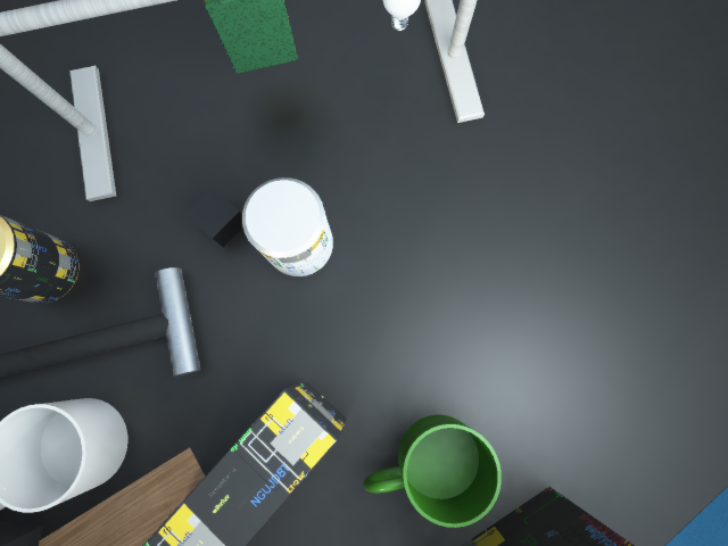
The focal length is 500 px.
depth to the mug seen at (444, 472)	19.9 inches.
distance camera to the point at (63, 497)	17.2 inches.
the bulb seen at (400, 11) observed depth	18.3 inches.
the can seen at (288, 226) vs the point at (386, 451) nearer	The can seen at (288, 226).
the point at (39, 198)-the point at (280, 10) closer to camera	The point at (280, 10).
